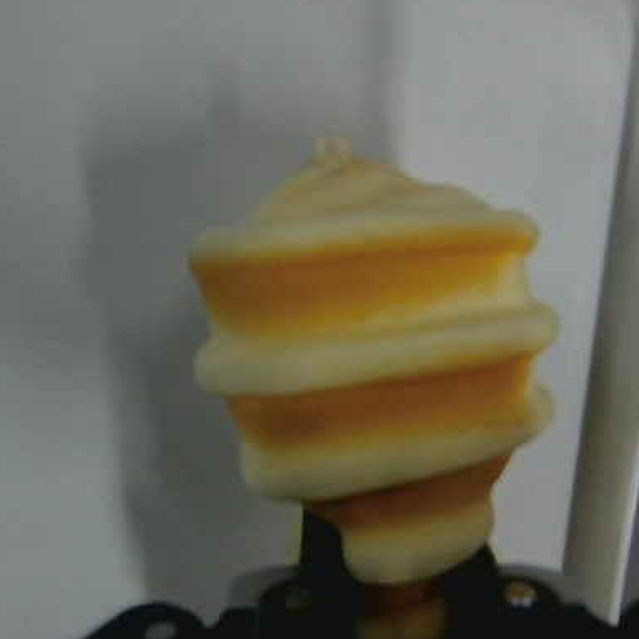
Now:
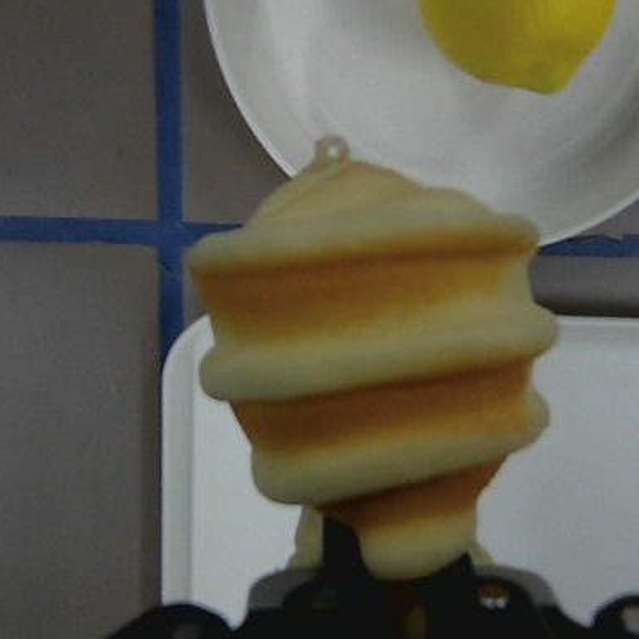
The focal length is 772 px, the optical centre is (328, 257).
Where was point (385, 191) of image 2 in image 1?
moved
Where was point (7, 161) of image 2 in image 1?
out of view
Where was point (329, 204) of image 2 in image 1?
moved
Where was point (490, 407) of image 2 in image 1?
moved
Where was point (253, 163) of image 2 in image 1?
out of view
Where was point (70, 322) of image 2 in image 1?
out of view
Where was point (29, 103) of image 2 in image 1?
out of view
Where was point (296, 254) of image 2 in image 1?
moved
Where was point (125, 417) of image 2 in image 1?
out of view
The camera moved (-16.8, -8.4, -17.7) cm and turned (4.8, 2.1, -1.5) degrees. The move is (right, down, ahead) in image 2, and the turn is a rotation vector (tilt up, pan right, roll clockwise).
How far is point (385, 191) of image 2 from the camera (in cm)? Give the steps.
Same point in image 1: it moved, so can't triangulate
Depth ≈ 13.6 cm
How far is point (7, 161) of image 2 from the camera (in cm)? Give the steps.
Same point in image 1: out of view, so can't triangulate
Depth ≈ 30.1 cm
